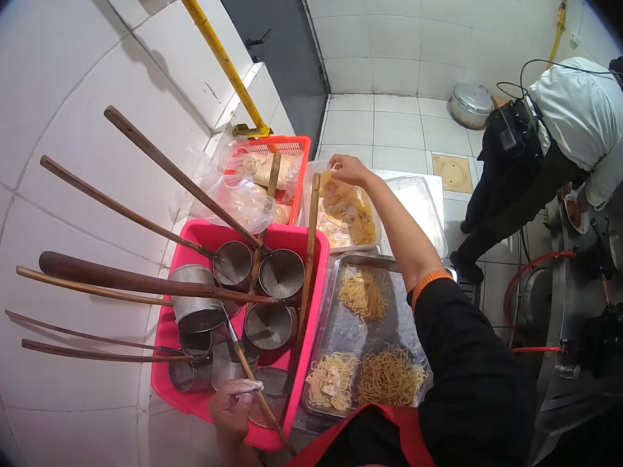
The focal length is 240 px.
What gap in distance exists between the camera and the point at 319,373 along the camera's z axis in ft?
1.47

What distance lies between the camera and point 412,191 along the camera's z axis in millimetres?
581

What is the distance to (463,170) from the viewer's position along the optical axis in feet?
4.48

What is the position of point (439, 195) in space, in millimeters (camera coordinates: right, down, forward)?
(334, -97, 559)

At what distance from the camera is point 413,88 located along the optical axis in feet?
5.17

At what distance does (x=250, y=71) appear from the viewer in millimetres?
684

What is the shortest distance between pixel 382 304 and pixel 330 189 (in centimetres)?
30.3

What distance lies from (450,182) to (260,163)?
1.31 metres

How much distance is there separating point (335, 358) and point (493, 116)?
0.80m

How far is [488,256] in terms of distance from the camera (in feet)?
3.75

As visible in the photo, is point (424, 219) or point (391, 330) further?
point (424, 219)

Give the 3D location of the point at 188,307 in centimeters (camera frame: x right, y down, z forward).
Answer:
(-22.1, 13.5, 38.1)

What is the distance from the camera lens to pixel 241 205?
456 mm

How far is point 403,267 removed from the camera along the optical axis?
1.248 feet

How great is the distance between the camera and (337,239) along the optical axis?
56.9 centimetres

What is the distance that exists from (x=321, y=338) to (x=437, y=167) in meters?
1.42

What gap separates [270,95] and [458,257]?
47.66 inches

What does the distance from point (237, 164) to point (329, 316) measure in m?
0.46

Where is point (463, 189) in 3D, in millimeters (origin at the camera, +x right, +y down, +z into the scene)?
(985, -280, 1306)
